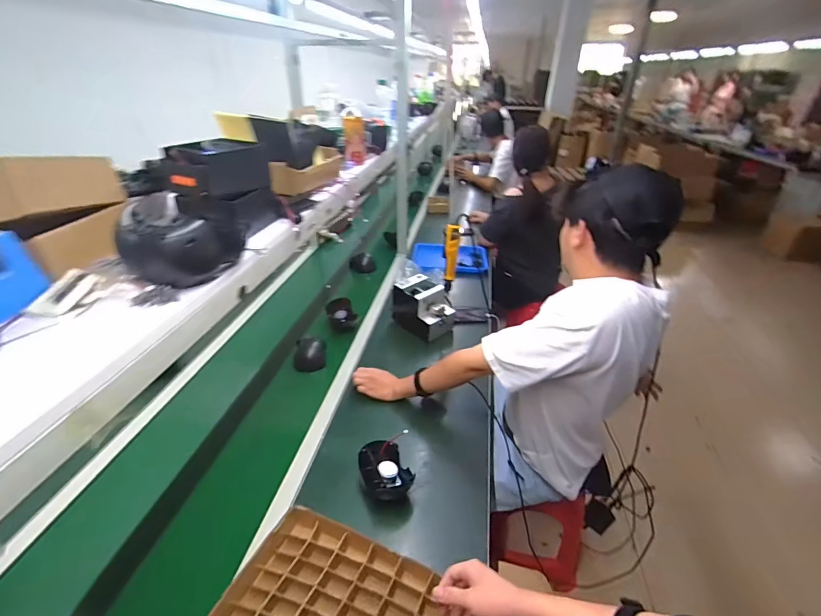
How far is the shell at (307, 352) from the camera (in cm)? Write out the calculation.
Opposite edges: (309, 337), (309, 373)
Physical size parallel to the image plane ≈ 11.0 cm
Size in pixels = 373 - 337 = 36 px
Focal length ≈ 390 px
Distance = focal length · physical size / size in pixels = 390 · 11.0 / 36 = 119.2 cm
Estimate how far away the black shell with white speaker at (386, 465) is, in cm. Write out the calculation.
Opposite edges: (402, 431), (402, 499)
Physical size parallel to the image plane ≈ 14.4 cm
Size in pixels = 499 - 431 = 68 px
Distance = focal length · physical size / size in pixels = 390 · 14.4 / 68 = 82.6 cm
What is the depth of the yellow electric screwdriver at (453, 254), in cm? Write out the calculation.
Opposite edges: (452, 224), (450, 290)
Physical size parallel to the image plane ≈ 20.3 cm
Size in pixels = √((452 - 450)² + (290 - 224)²) = 66 px
Distance = focal length · physical size / size in pixels = 390 · 20.3 / 66 = 120.0 cm
